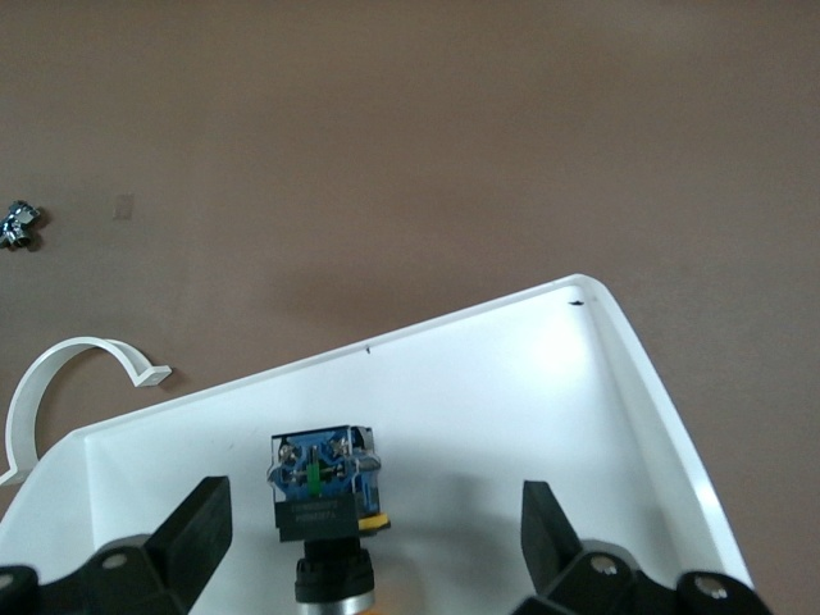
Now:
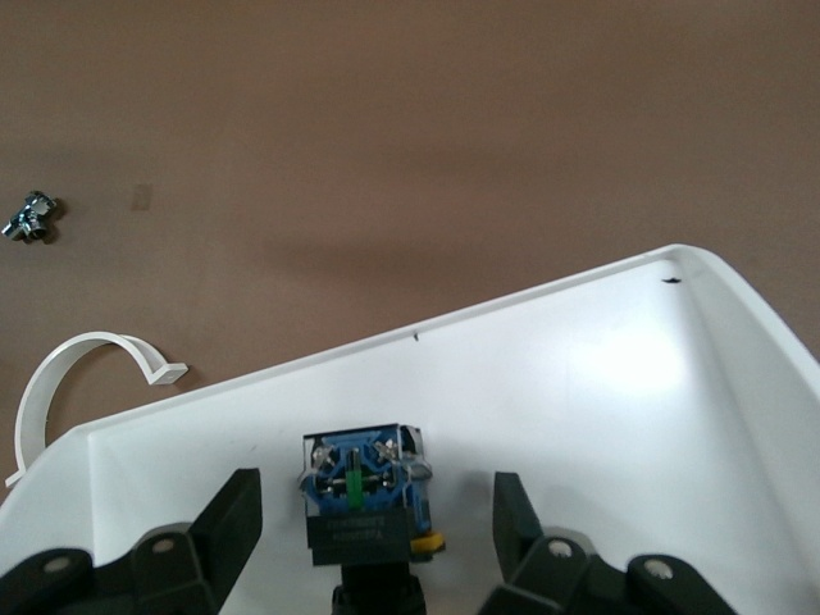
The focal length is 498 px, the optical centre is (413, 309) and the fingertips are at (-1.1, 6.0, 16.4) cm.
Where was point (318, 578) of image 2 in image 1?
[286, 551]
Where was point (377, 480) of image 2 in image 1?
[332, 472]
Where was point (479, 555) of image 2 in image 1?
[417, 530]
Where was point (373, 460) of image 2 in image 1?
[329, 455]
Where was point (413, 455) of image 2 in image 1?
[363, 450]
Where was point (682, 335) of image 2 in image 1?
[584, 347]
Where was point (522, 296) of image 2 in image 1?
[455, 316]
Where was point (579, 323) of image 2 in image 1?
[502, 338]
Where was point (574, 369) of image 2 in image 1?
[498, 377]
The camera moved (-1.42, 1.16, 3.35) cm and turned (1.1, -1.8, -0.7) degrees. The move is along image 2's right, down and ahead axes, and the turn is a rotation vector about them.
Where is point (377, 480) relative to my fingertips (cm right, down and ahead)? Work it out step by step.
Match in image 1: (332, 472)
Lens distortion: small
Corrected for the turn = (332, 472) rotated by (-1.1, 1.8, 0.7) degrees = (345, 481)
Disparity in x = 345 − 377 = -32 px
Pixels from centre = 345 − 413 = -68 px
Depth = (focal length × move right − pixels from centre × move ahead) / disparity = (498 × (-1.42) − (-68) × 3.35) / (-32) = (-707.16 − (-227.8)) / (-32) = -479.36 / (-32) = 15.0 cm
Right of the camera = (x − centre x) × depth / focal length = (377 − 413) × 15.0 / 498 = -1.1 cm
Down from the camera = (y − centre y) × depth / focal length = (480 − 309) × 15.0 / 498 = 5.2 cm
From the fingertips = (right, down, depth) − fingertips = (-1.1, 5.2, 15.0) − (-1.1, 6.0, 16.4) = (0.0, -0.8, -1.4) cm
Would closing now pinch that exact spot? yes
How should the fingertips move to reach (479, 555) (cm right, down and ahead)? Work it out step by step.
Match in image 1: (417, 530)
Lens distortion: small
Corrected for the turn = (417, 530) rotated by (-1.1, 1.8, 0.7) degrees = (430, 542)
Disparity in x = 430 − 479 = -49 px
Pixels from centre = 430 − 413 = 17 px
Depth = (focal length × move right − pixels from centre × move ahead) / disparity = (498 × (-1.42) − 17 × 3.35) / (-49) = (-707.16 − 56.95) / (-49) = -764.11 / (-49) = 15.6 cm
Right of the camera = (x − centre x) × depth / focal length = (479 − 413) × 15.6 / 498 = 2.1 cm
Down from the camera = (y − centre y) × depth / focal length = (555 − 309) × 15.6 / 498 = 7.7 cm
From the fingertips = (right, down, depth) − fingertips = (2.1, 7.7, 15.6) − (-1.1, 6.0, 16.4) = (3.2, 1.7, -0.8) cm
Would closing now pinch that exact spot? maybe
